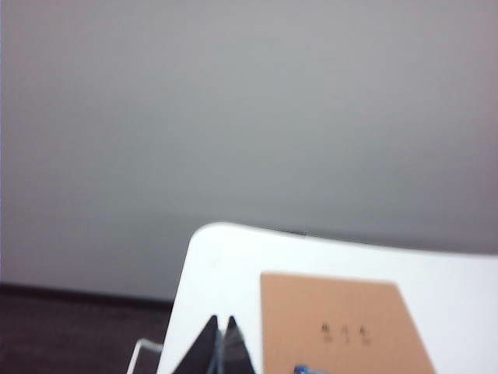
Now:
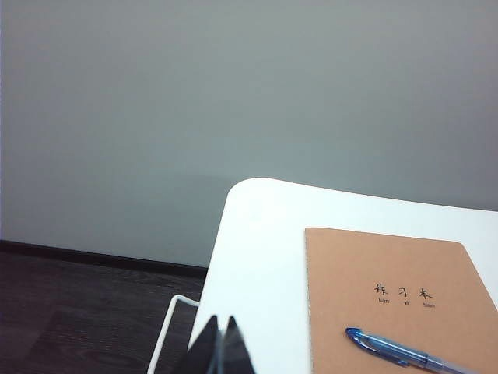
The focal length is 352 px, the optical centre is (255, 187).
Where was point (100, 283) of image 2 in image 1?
[60, 320]
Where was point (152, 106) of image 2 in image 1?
[118, 146]
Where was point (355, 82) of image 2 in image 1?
[308, 128]
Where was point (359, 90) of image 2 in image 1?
[313, 136]
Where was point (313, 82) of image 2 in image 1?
[272, 128]
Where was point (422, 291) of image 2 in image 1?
[361, 329]
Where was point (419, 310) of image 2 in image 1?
[358, 347]
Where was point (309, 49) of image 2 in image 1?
[267, 99]
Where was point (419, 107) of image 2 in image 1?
[365, 151]
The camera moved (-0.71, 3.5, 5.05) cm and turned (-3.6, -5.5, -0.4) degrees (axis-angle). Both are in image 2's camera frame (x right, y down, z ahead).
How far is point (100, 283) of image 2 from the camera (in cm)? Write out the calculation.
Same point in image 1: (60, 320)
Lens distortion: small
Without the rotation = (60, 320) rotated by (3.6, 5.5, 0.4) degrees = (105, 289)
Shift in y = 289 - 283 = 6 px, too small to triangulate
Depth by eye ~ 122.6 cm
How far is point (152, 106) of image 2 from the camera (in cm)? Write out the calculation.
Same point in image 1: (118, 146)
Lens distortion: small
Without the rotation = (118, 146) rotated by (3.6, 5.5, 0.4) degrees = (155, 124)
Shift in y = 124 - 106 = 18 px
Pixels from centre = 124 - 187 = -63 px
Depth = (focal length * move down - pixels from centre * move ahead) / shift = (352 * 3.5 - (-63) * 5.05) / 18 = (1232 - (-318.15)) / 18 = 1550.15 / 18 = 86.1 cm
